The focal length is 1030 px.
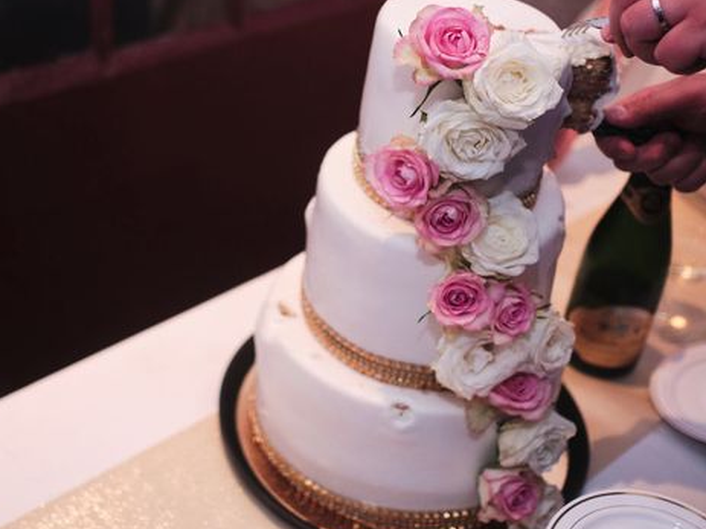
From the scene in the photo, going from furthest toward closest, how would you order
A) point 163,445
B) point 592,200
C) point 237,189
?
point 237,189, point 592,200, point 163,445

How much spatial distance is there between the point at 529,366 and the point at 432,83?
0.31 meters

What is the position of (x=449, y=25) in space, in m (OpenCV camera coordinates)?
(0.09, -0.22, 0.93)

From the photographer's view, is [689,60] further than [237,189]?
No

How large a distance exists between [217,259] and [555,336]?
5.42 feet

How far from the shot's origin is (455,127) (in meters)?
0.93

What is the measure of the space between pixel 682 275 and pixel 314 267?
0.74m

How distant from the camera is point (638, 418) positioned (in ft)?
4.46

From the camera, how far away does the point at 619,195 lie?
4.61ft

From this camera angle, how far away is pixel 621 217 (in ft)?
4.57

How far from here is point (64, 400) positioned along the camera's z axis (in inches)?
49.9

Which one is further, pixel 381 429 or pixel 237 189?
pixel 237 189

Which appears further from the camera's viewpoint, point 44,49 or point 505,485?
point 44,49

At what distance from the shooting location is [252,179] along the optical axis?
8.39 feet

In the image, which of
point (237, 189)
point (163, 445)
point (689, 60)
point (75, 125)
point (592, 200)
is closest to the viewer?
point (689, 60)

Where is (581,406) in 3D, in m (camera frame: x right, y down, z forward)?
(0.30, 0.19, 1.37)

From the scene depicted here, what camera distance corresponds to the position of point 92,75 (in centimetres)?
209

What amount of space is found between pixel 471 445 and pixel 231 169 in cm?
150

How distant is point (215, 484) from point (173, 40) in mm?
1283

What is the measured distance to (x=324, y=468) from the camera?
3.80 ft

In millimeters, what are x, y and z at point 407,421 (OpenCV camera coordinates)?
(57, 163, 1081)

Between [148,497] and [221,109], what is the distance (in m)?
1.36

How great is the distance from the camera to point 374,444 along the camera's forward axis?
1106 millimetres
